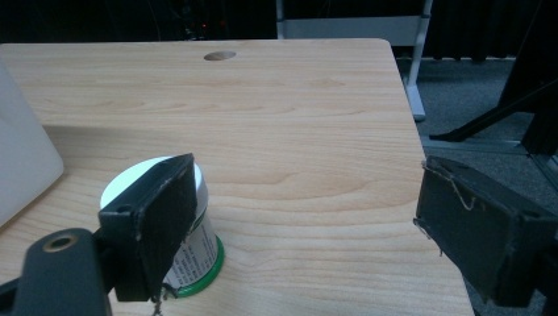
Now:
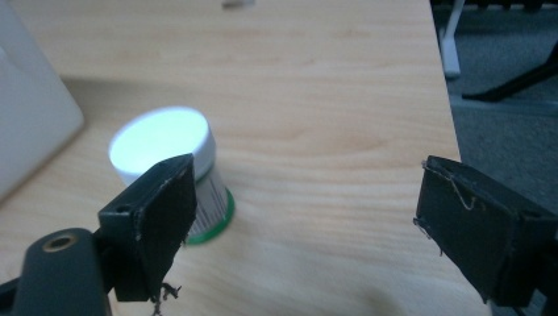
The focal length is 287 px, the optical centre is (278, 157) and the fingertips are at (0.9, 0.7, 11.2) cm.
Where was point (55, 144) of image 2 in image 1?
[32, 195]
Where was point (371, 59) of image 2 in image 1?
[347, 107]
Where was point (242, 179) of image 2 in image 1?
[231, 225]
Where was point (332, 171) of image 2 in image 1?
[319, 214]
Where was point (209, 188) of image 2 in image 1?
[201, 234]
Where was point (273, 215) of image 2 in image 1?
[263, 260]
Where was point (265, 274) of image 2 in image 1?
out of view
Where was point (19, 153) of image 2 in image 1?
out of view
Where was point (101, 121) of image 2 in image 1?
[82, 171]
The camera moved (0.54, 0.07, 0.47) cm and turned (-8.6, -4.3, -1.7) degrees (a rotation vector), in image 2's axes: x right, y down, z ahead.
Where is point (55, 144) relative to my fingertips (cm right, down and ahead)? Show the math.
Same point in image 1: (32, 195)
Lens distortion: small
Without the rotation = (32, 195) rotated by (8.6, 4.3, 1.7) degrees = (68, 144)
Shift in x = 68 - 55 = 13 px
Pixels from centre = 68 - 278 = -210 px
Depth = (focal length * move right - pixels from centre * move ahead) / shift = (287 * 0.54 - (-210) * 0.47) / 13 = (154.98 - (-98.7)) / 13 = 253.68 / 13 = 19.5 cm
Right of the camera = (x - centre x) * depth / focal length = (55 - 278) * 19.5 / 287 = -15.2 cm
Down from the camera = (y - centre y) * depth / focal length = (144 - 157) * 19.5 / 287 = -0.9 cm
Offset = (right, down, depth) - fingertips = (-15.2, -0.9, 19.5) - (0.9, 0.7, 11.2) = (-16.1, -1.6, 8.3) cm
Would closing now pinch that exact spot? no
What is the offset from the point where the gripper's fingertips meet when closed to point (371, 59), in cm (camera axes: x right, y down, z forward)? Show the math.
Same point in image 1: (347, 107)
Lens distortion: small
Without the rotation = (347, 107) rotated by (8.6, 4.3, 1.7) degrees = (376, 62)
Shift in x = 376 - 371 = 5 px, too small to triangulate
Depth ~ 25.6 cm
Right of the camera = (x - centre x) * depth / focal length = (371 - 278) * 25.6 / 287 = 8.3 cm
Down from the camera = (y - centre y) * depth / focal length = (59 - 157) * 25.6 / 287 = -8.7 cm
Offset = (right, down, depth) - fingertips = (8.3, -8.7, 25.6) - (0.9, 0.7, 11.2) = (7.4, -9.4, 14.4) cm
Would closing now pinch that exact spot? no
